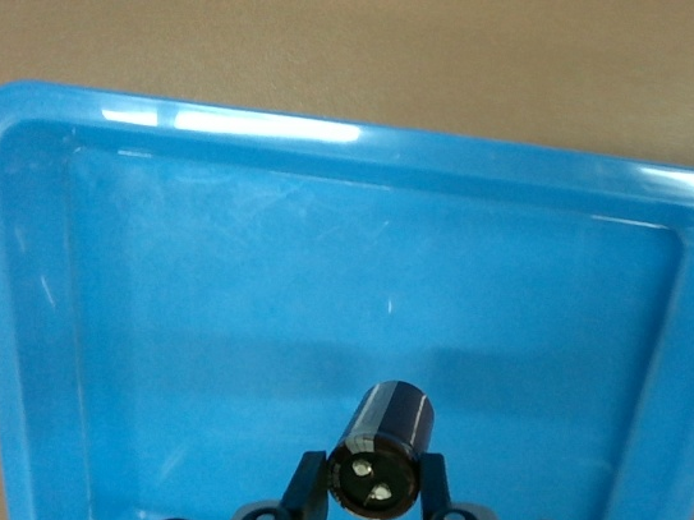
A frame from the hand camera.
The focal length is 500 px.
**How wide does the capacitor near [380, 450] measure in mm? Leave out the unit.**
24

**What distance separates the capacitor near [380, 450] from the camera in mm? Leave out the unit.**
144

